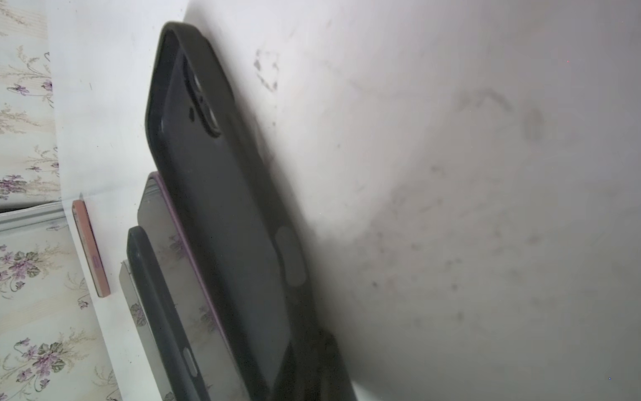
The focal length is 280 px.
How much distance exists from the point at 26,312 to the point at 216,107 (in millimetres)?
893

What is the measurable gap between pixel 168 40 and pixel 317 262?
100 mm

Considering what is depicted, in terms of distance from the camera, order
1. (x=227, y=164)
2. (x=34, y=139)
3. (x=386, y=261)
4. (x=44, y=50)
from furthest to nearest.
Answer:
(x=34, y=139) > (x=44, y=50) > (x=227, y=164) > (x=386, y=261)

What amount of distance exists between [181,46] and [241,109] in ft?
0.101

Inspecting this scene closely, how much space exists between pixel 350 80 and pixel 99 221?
0.433 metres

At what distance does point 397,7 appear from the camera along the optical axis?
0.197 feet

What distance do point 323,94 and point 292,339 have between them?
6.8 cm

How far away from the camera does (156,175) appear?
155mm

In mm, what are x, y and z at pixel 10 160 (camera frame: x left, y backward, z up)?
(649, -550, 77)

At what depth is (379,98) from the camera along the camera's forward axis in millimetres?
67

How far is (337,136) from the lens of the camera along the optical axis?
0.078 metres

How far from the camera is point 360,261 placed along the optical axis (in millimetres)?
84

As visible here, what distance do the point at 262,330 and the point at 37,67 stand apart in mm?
576

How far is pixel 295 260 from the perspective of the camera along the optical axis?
92mm

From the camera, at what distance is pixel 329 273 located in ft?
0.306

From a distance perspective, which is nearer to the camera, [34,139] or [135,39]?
[135,39]

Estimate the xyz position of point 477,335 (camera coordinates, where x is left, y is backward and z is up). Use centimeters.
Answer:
(-3.5, -6.6, -2.8)

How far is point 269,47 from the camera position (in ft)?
0.283

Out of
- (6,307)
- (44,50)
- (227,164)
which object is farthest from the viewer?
(6,307)

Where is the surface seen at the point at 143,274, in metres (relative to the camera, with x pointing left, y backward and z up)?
(0.135, -0.210, -0.053)

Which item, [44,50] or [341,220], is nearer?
[341,220]

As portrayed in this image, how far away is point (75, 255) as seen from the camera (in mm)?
728
